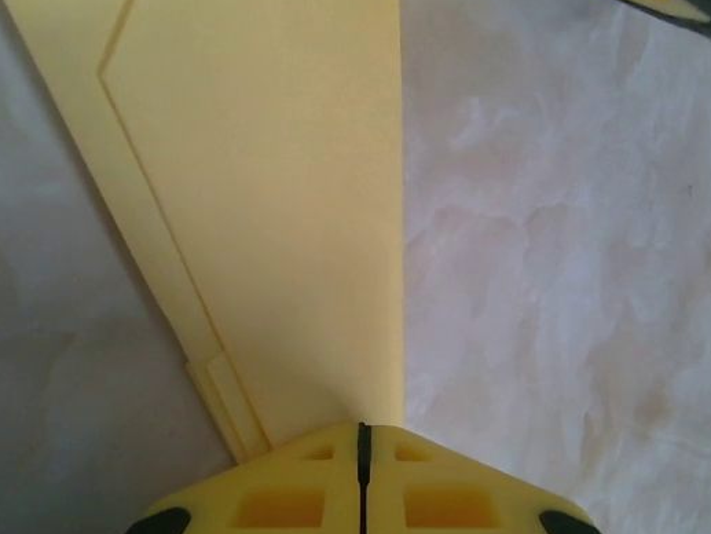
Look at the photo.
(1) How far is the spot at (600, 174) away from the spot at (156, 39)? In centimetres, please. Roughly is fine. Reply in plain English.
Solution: distance from the spot at (600, 174) to the spot at (156, 39) is roughly 12 cm
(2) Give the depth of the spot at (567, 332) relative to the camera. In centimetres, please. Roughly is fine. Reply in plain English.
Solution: From the lens, the spot at (567, 332) is about 14 cm away.
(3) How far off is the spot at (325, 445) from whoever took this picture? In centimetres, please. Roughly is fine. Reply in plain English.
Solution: From the lens, the spot at (325, 445) is about 8 cm away.
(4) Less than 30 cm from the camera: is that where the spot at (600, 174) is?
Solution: Yes.
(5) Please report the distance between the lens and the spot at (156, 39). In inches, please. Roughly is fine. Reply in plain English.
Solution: The depth of the spot at (156, 39) is 3 in.
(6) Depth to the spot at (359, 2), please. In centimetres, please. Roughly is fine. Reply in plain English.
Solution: In this image, the depth of the spot at (359, 2) is roughly 9 cm.
